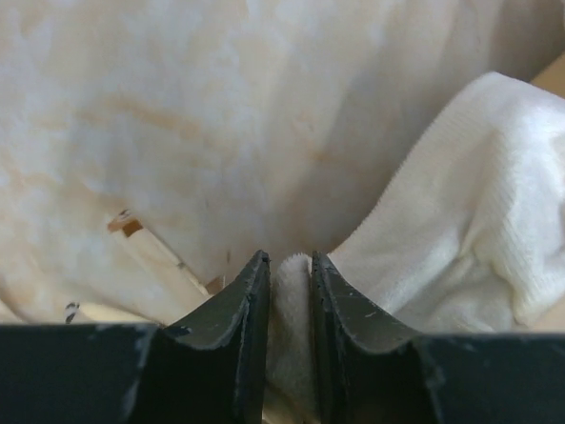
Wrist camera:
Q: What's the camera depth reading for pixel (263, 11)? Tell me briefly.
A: The range from the camera to pixel (263, 11) is 8.0 in.
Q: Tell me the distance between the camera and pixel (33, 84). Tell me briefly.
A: The range from the camera to pixel (33, 84) is 6.9 in.
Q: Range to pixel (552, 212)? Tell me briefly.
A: The photo places pixel (552, 212) at a depth of 5.2 in.
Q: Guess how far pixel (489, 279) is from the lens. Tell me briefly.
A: In camera coordinates, pixel (489, 279) has a depth of 5.2 in.
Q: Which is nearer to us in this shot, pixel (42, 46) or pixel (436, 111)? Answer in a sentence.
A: Looking at pixel (42, 46) and pixel (436, 111), what sits nearer the lens is pixel (42, 46).
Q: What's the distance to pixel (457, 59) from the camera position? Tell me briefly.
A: The depth of pixel (457, 59) is 9.8 in.
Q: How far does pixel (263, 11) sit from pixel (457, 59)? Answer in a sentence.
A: A straight line from pixel (457, 59) to pixel (263, 11) would be 5.4 in long.
